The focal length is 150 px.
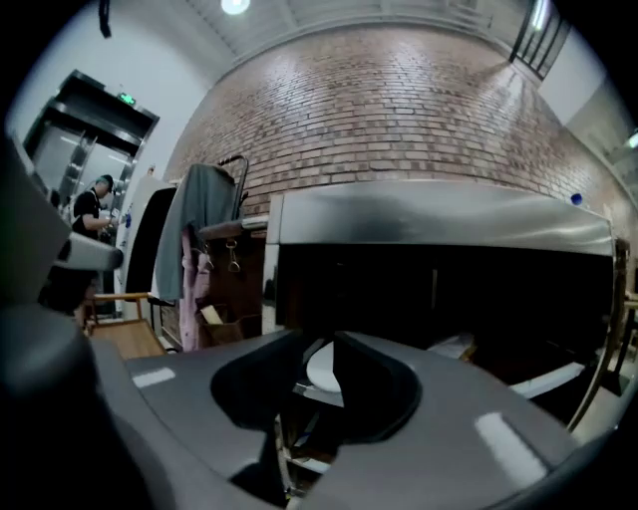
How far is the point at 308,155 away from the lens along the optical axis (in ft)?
2.505

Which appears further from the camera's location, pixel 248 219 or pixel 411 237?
pixel 248 219

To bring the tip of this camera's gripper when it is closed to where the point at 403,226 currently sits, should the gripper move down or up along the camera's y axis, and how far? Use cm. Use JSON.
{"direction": "up", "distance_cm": 8.2}

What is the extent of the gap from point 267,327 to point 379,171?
2.463 ft

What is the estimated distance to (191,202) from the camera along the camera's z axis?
17.15 inches

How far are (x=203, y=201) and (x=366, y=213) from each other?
64.3 cm

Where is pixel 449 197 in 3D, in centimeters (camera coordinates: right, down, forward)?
(14.1, -6.2, 13.0)

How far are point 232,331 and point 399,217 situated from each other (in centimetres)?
29.6

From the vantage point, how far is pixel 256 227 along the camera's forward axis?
24.6 cm

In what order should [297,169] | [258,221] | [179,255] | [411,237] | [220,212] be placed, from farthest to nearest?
[297,169] > [220,212] > [179,255] > [258,221] > [411,237]

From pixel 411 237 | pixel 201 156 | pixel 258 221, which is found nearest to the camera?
pixel 411 237

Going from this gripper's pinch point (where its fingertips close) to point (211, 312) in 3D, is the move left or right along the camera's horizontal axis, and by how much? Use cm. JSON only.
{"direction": "left", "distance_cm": 19.2}

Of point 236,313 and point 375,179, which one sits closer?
point 236,313

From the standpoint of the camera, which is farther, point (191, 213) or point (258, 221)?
point (191, 213)

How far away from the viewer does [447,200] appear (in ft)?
0.431

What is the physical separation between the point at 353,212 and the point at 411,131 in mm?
867

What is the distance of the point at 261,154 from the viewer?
88.1 cm

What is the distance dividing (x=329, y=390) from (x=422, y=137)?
3.445 feet

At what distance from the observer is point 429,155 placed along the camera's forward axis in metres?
0.568

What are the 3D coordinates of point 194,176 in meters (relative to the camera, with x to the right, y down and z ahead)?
(-0.474, -0.292, 0.435)

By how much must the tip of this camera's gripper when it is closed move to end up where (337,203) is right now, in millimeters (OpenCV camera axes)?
(28, -114, 72)

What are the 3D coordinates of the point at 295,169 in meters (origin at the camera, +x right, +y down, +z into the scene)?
(-0.140, -0.474, 0.779)

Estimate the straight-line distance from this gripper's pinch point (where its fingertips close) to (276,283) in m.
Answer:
0.111

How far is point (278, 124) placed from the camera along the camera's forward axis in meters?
0.879

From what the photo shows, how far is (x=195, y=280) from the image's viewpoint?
445 mm

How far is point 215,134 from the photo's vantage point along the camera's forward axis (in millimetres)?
1171

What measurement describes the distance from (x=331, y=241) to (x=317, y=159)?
75.5 cm
